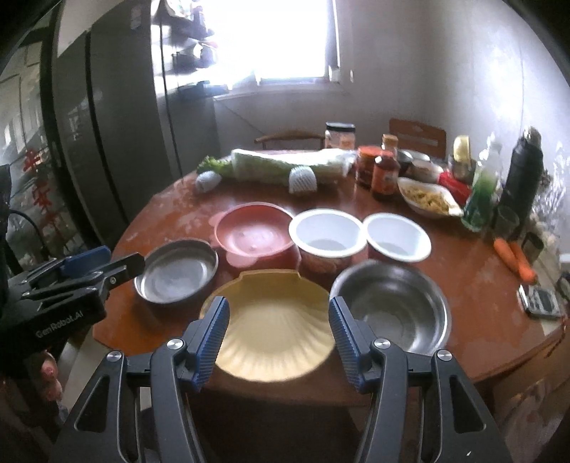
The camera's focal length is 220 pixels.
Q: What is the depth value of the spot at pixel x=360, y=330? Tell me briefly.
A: 0.085 m, roughly.
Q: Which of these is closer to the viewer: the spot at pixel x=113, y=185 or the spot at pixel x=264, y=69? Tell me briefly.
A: The spot at pixel x=113, y=185.
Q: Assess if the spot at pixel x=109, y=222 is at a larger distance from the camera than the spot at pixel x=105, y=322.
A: yes
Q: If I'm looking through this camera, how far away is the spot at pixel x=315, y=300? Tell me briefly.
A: 0.252 m.
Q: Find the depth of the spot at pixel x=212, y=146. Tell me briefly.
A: Maybe 1.313 m.
